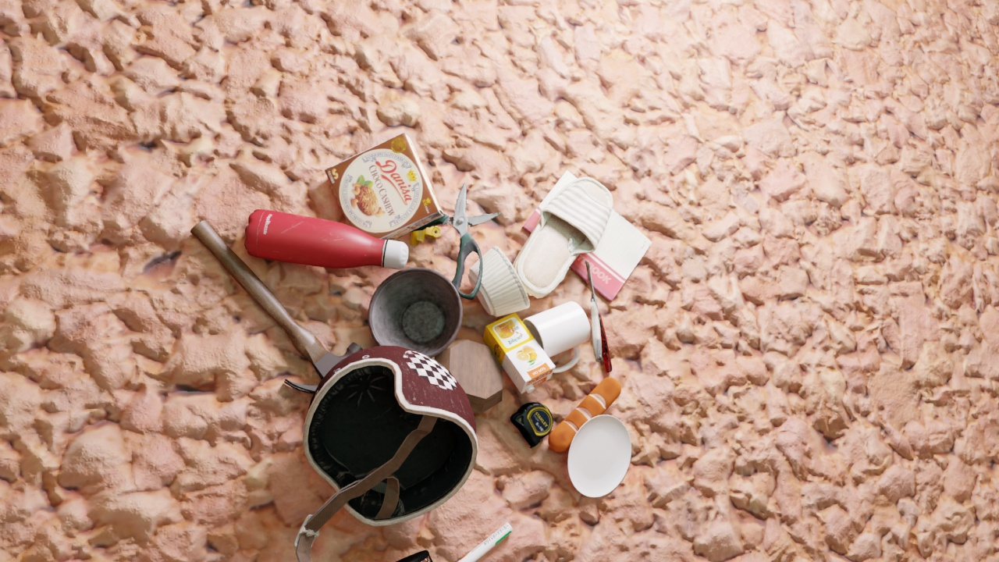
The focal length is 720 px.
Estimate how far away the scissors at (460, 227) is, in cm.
114.8
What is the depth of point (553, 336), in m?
1.16
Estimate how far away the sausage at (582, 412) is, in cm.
118.3
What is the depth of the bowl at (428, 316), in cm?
111.2
